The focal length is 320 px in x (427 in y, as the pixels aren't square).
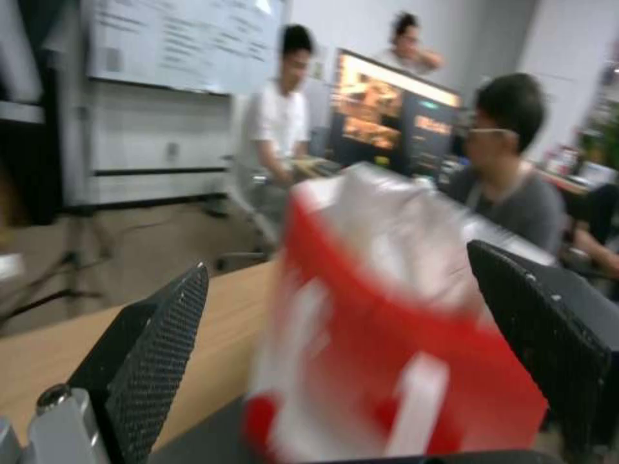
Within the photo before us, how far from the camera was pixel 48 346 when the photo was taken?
1.505 feet

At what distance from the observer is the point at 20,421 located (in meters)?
0.383

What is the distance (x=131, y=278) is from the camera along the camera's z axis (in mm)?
1759

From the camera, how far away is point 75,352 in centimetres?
46.5

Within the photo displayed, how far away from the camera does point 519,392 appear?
0.767 feet

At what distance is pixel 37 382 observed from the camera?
1.381ft
